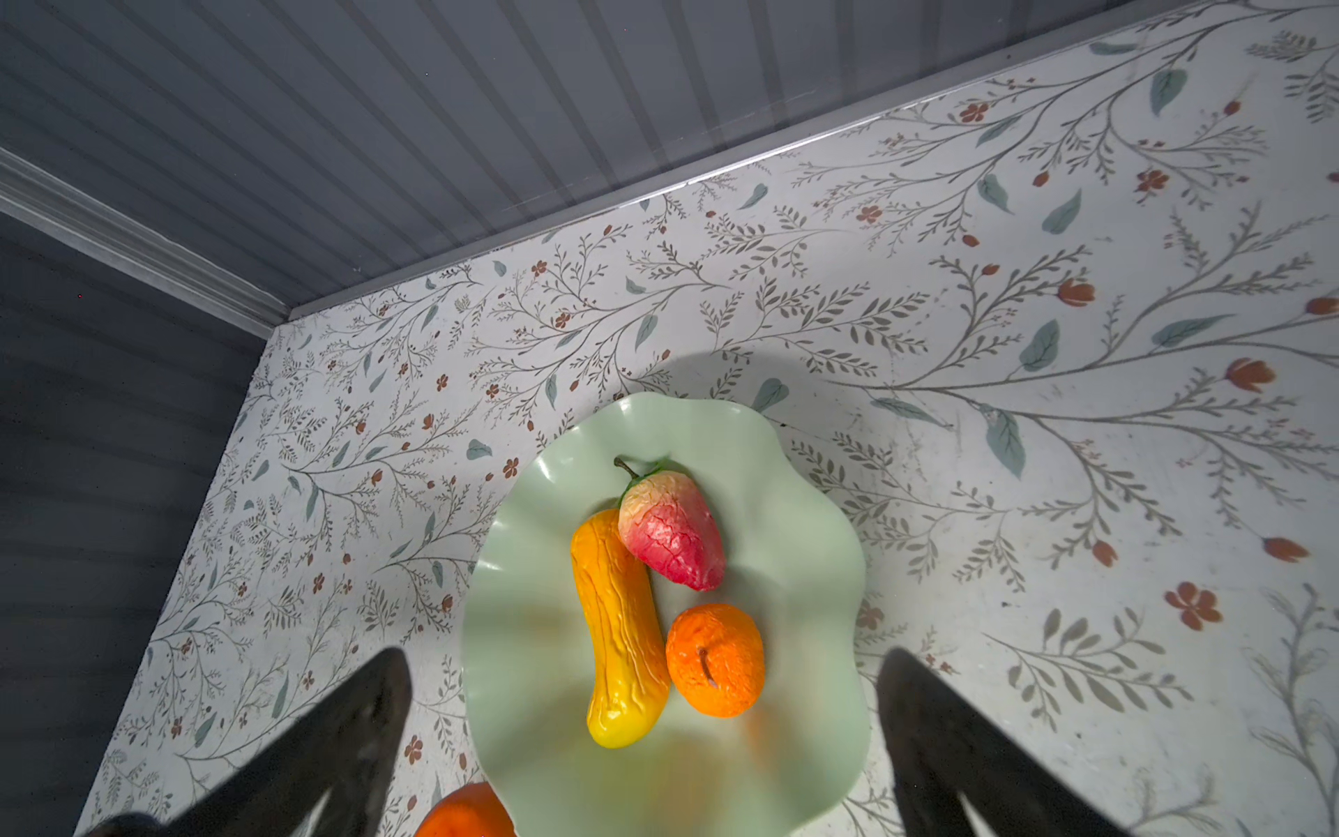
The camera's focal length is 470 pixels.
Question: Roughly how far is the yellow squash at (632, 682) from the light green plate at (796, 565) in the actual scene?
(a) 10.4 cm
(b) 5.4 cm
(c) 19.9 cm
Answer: (a)

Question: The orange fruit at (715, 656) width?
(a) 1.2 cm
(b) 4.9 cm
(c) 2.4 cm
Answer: (b)

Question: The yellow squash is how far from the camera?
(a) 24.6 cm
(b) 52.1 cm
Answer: (a)

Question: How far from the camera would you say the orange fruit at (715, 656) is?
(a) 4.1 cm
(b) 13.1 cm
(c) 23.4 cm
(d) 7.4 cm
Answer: (c)

